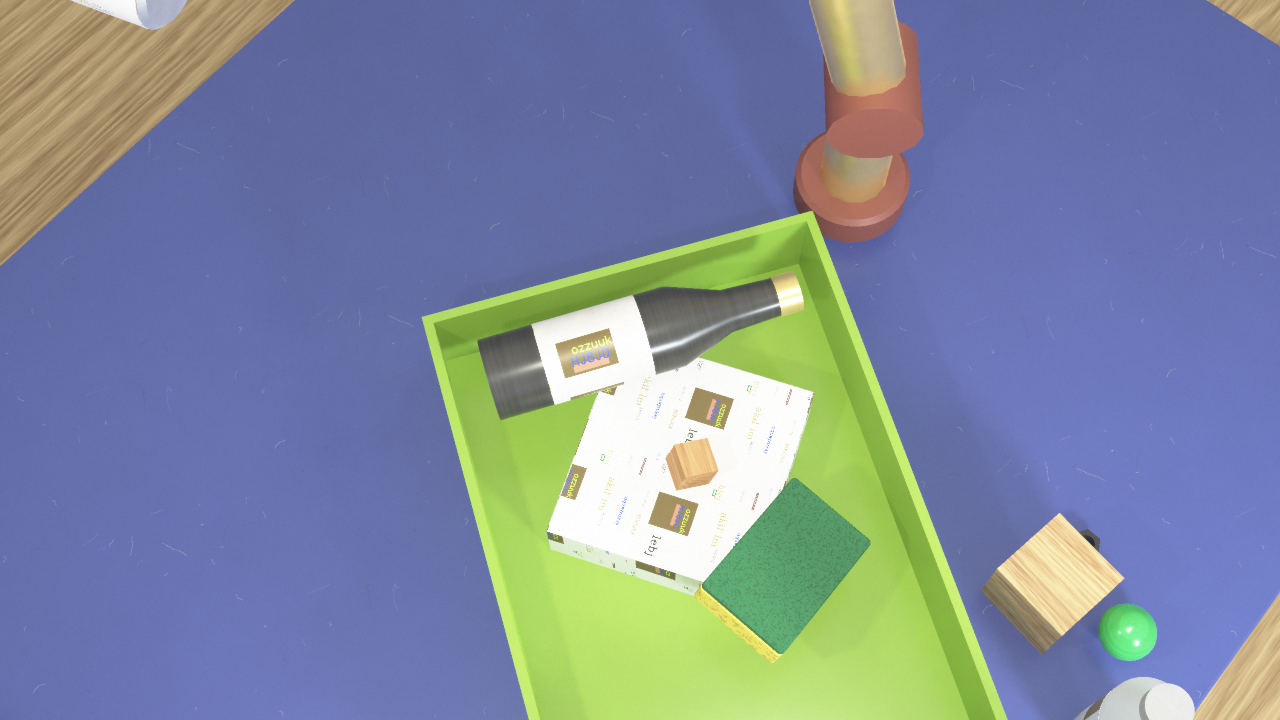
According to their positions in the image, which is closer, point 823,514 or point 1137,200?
point 823,514

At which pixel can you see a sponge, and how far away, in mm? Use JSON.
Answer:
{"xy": [782, 570], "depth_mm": 1061}

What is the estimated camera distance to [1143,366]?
1.20 meters

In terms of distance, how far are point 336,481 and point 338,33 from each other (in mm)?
398

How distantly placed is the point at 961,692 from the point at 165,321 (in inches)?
26.11

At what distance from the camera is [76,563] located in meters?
1.16

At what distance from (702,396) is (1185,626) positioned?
382 millimetres

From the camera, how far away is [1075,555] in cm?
108.5

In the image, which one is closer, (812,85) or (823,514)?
(823,514)

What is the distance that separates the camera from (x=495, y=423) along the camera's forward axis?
1.19 meters

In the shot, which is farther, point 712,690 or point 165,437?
point 165,437

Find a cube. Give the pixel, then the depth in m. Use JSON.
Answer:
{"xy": [1051, 583], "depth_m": 1.078}

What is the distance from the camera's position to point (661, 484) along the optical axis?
111.9 centimetres

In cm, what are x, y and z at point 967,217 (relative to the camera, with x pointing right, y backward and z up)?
(26.1, -125.5, 11.4)

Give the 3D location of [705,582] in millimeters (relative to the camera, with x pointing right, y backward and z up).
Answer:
(43, -1045, -148)

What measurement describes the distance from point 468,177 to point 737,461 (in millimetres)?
339

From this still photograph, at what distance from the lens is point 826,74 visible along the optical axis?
1.12 m

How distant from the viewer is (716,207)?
4.139 ft

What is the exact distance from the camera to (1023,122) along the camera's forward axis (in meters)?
1.29
